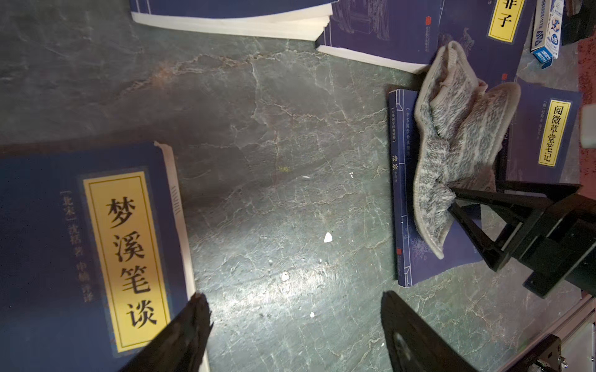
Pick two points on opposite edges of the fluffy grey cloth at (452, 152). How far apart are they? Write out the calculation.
Actual span ≈ 17.2 cm
Endpoints: (427, 243), (475, 74)
Span in pixels = sqrt((475 - 427)^2 + (243 - 74)^2) = 176 px
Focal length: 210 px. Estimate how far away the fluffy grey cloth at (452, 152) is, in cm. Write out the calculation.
Depth = focal length * actual span / span in pixels = 210 * 17.2 / 176 = 20.5 cm
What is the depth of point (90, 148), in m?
0.123
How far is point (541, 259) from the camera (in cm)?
17.1
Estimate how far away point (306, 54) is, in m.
0.178
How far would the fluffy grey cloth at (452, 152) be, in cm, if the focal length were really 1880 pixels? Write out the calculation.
Depth = focal length * actual span / span in pixels = 1880 * 17.2 / 176 = 183.7 cm
